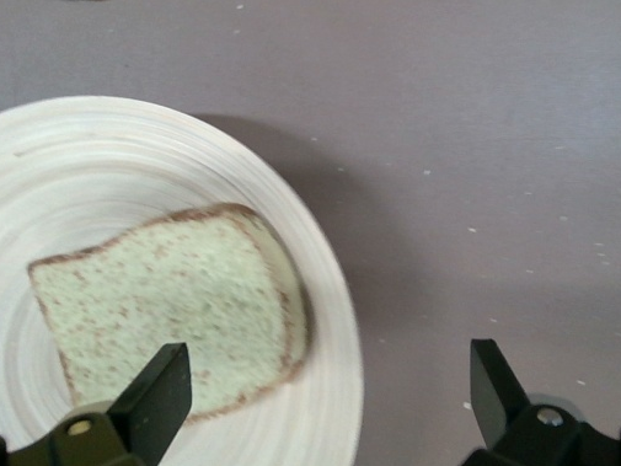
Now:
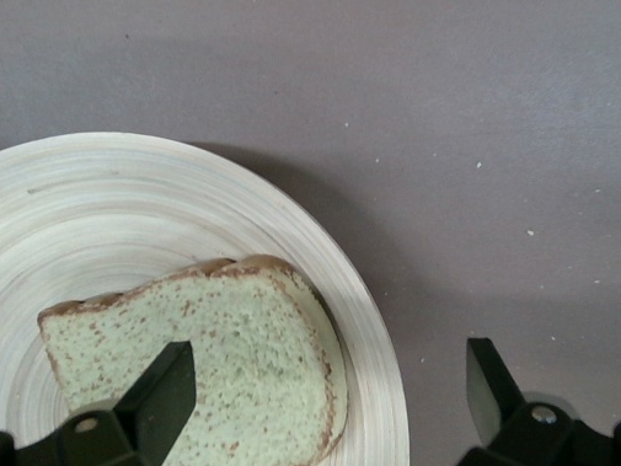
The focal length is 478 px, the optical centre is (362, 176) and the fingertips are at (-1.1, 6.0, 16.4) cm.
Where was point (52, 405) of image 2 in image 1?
[44, 349]
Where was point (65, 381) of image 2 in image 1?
[54, 324]
